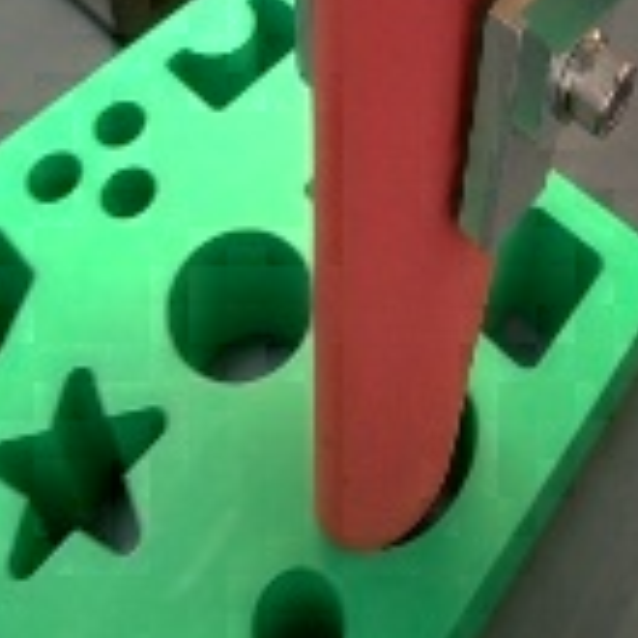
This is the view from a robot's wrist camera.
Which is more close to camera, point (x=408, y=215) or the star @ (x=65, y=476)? Looks like point (x=408, y=215).
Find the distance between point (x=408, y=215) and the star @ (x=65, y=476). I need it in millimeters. Close to 174 mm.
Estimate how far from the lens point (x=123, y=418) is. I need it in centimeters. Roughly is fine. 26 cm.
